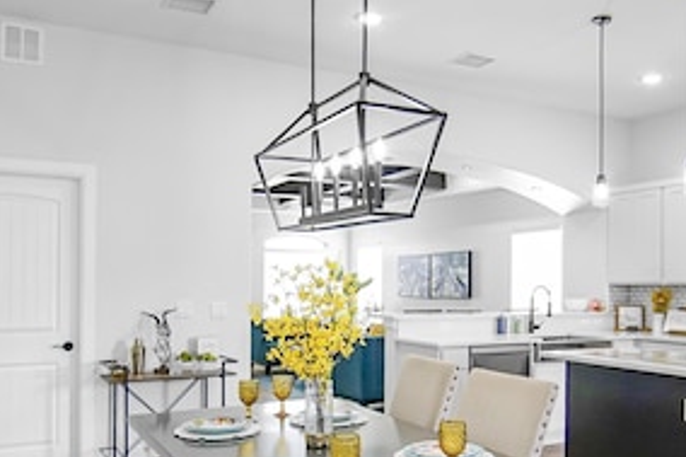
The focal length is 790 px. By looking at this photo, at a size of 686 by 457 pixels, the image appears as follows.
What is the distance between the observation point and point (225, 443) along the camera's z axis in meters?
2.74

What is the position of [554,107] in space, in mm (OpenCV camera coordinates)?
(1832, -1019, 6804)

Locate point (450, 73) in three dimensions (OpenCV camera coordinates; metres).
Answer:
(0.81, -1.11, 5.92)

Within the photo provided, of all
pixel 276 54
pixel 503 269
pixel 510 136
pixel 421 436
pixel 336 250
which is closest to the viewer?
pixel 421 436

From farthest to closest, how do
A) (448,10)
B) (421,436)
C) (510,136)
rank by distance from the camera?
(510,136), (448,10), (421,436)

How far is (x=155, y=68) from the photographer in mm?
5368

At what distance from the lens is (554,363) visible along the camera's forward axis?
6.57m

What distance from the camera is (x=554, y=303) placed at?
373 inches

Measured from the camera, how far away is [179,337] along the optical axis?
208 inches

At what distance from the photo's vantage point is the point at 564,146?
6.83 metres

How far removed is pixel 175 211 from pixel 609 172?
13.1 ft

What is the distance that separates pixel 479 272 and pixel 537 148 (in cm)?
402

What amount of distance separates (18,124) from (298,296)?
3.13 metres

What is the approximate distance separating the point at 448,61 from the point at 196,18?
174 centimetres

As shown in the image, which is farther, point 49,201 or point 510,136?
point 510,136

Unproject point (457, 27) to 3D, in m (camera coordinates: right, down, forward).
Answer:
(0.72, -1.20, 4.94)

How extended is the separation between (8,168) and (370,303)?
8831 mm

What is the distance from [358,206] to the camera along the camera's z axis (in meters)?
2.87

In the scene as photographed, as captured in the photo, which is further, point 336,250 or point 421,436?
point 336,250

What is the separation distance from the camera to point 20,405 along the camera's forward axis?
4933mm

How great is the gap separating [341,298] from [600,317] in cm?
497

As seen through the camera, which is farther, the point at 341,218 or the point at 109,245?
the point at 109,245

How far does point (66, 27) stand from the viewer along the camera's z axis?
515 cm
